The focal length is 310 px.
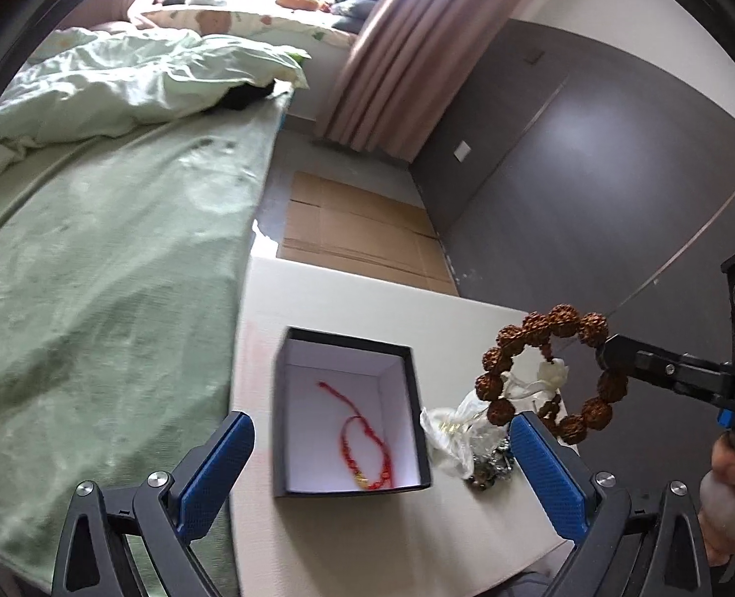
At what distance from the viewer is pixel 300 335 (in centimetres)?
21.4

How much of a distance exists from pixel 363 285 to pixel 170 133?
1.419 feet

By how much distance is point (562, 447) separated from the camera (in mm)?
74

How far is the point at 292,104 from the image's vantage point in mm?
1383

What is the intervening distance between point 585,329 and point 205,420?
0.261 metres

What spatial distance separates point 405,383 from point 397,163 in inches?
68.00

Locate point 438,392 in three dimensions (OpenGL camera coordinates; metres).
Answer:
(0.073, -0.097, -0.302)

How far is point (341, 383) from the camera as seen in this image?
0.258m

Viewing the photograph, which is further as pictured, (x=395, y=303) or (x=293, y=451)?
(x=395, y=303)

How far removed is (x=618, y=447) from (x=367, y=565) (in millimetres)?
694

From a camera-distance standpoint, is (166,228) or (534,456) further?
(166,228)

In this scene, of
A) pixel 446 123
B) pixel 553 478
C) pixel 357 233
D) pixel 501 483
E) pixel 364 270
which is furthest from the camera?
pixel 446 123

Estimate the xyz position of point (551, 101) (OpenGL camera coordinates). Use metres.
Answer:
(0.656, 0.743, -0.800)

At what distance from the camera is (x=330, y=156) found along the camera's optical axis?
1.467m

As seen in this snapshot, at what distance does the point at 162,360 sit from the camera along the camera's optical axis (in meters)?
0.205

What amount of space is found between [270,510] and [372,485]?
0.083 m

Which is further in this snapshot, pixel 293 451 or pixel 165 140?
pixel 165 140

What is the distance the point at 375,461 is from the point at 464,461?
0.095 metres

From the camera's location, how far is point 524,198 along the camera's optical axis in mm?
919

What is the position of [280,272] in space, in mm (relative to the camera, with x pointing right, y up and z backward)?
(-91, 27, -310)

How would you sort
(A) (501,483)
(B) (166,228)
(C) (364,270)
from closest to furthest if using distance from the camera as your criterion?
(A) (501,483), (B) (166,228), (C) (364,270)

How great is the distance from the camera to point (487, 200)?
1.087 metres

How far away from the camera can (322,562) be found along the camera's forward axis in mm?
158
